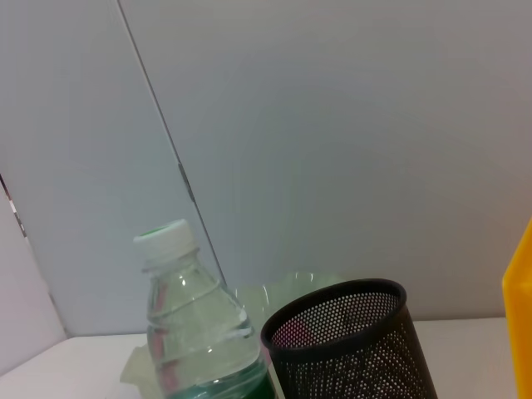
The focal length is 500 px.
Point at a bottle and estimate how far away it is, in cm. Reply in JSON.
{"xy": [195, 333], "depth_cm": 26.3}
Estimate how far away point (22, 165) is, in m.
0.764
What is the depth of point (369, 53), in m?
0.417
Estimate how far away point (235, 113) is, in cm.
51.2
